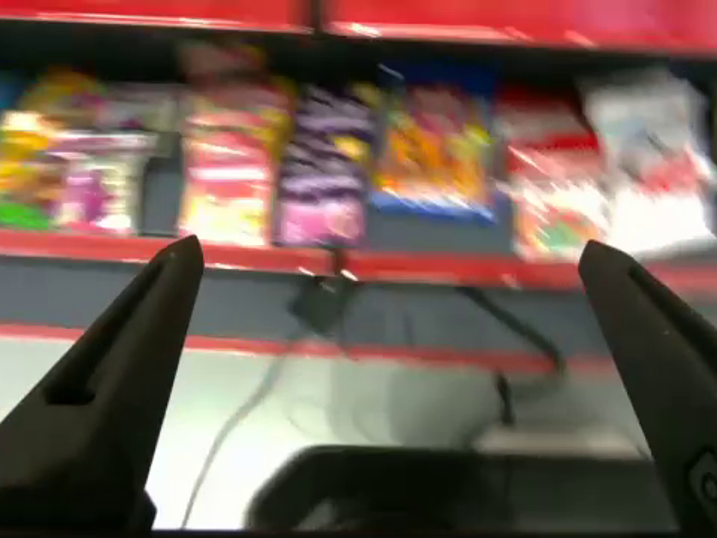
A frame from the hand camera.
the spot at pixel [704, 398] z distance from camera: 8.0 cm
farthest of the spot at pixel [238, 431] and the spot at pixel [680, 280]: The spot at pixel [238, 431]
front-most of the spot at pixel [275, 223], the spot at pixel [257, 453]: The spot at pixel [275, 223]
larger camera distance the spot at pixel [519, 27] or the spot at pixel [96, 81]: The spot at pixel [96, 81]
real distance the spot at pixel [680, 280] to the spot at pixel [275, 223]: 55.5 cm
point-to-point distance the spot at pixel [519, 27]–the spot at pixel [704, 398]: 25.8 cm
3D dist the spot at pixel [238, 431] to the spot at pixel [96, 81]: 72.2 cm
